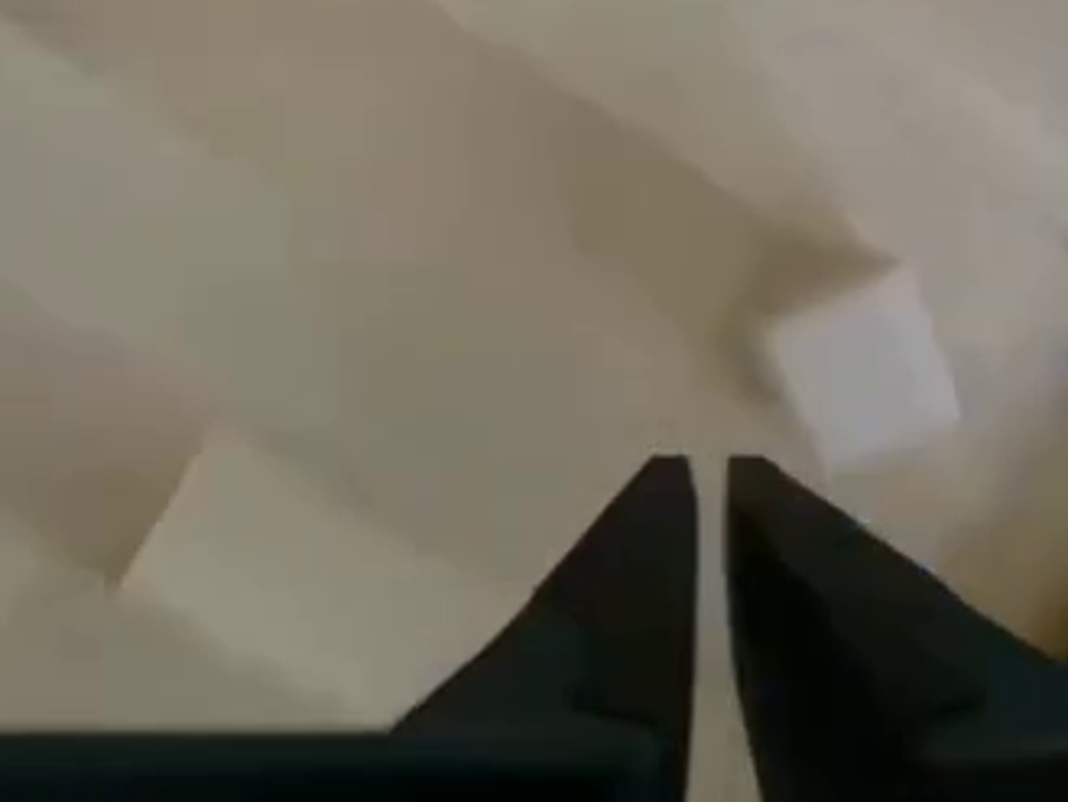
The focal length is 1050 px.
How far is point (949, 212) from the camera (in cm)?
20.1
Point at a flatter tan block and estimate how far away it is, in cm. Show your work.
Location: (251, 540)
Opposite edges: (289, 683), (359, 515)
Apparent span = √((359 − 289)² + (683 − 515)²) = 182 px
True span ≈ 3.9 cm
Depth = focal length × true span ÷ apparent span = 1050 × 3.9 ÷ 182 = 22.5 cm
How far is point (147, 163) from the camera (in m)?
0.200
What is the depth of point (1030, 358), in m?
0.205
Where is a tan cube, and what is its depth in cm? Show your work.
Location: (861, 368)
Opposite edges: (829, 295), (891, 458)
Apparent span = √((891 − 829)² + (458 − 295)²) = 174 px
True span ≈ 3.5 cm
Depth = focal length × true span ÷ apparent span = 1050 × 3.5 ÷ 174 = 21.1 cm
